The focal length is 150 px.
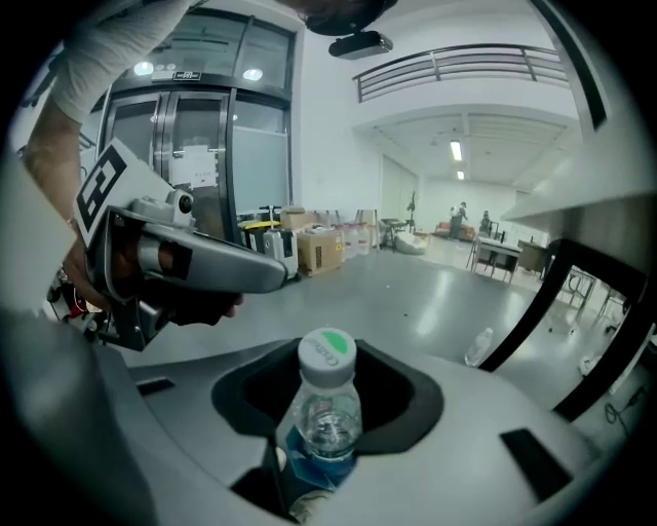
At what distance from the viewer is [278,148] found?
197.8 cm

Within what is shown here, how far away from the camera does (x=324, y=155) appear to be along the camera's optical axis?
2232mm

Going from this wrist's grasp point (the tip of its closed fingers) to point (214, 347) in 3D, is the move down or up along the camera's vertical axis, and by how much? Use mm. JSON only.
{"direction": "down", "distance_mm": 450}

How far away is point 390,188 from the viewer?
4.18 meters

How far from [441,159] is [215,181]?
5.91 m

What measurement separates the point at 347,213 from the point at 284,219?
48.22 inches

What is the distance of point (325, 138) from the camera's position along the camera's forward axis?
2130mm

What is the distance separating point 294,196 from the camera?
7.515 ft

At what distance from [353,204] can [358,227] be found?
0.91 meters

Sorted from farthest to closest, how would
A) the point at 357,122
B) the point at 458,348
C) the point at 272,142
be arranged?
the point at 357,122, the point at 272,142, the point at 458,348

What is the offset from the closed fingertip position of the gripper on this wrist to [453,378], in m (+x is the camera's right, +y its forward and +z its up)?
(0.607, 0.426, -0.519)

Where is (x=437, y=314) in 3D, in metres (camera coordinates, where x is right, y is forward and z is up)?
(0.840, 1.048, -0.410)

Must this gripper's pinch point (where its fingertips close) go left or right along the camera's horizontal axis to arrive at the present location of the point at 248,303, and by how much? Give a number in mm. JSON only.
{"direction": "left", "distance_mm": 691}

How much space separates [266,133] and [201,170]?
1077mm

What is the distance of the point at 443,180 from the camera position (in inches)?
171.41

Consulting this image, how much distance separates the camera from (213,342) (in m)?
0.75

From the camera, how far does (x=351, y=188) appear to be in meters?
2.87

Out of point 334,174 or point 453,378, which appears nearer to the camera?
point 453,378

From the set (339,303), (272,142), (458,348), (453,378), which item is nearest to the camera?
(453,378)

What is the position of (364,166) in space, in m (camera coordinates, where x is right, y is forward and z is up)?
(0.711, 2.972, 2.085)

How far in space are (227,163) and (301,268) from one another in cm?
167.1

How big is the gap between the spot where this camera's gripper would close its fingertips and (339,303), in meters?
1.17

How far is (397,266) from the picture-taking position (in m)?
2.08

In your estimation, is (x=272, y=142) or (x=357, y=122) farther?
(x=357, y=122)

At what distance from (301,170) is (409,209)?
4565mm

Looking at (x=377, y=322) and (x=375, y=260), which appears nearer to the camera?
(x=377, y=322)

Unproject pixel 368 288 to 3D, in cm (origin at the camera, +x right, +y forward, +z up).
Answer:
(35.8, 149.6, -24.8)
